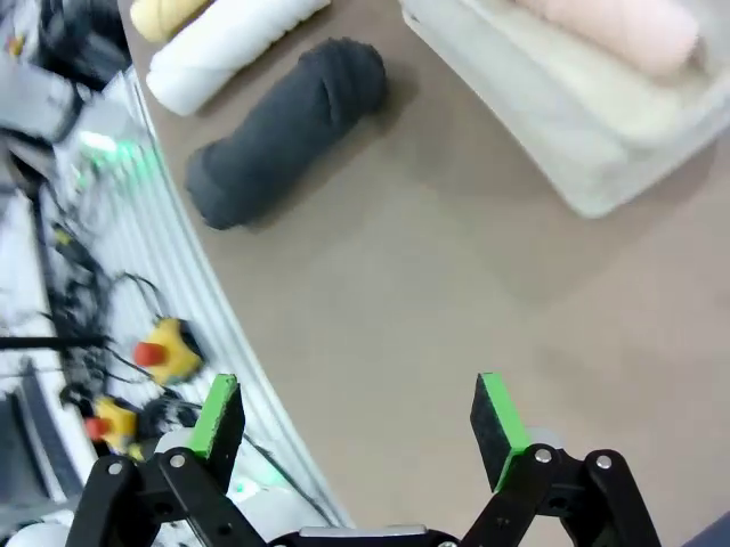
At what distance from the camera does the grey towel at (x=286, y=131) appear?
A) 32.2 cm B) 75.7 cm C) 21.0 cm D) 49.4 cm
Answer: A) 32.2 cm
Of the two, the surface at (x=67, y=259) and the yellow stop button at (x=167, y=348), which one is farther back?
A) the surface at (x=67, y=259) B) the yellow stop button at (x=167, y=348)
Answer: A) the surface at (x=67, y=259)
I want to know how far the surface at (x=19, y=247) is from the camera.
A) 131.0 cm B) 86.1 cm
Answer: B) 86.1 cm
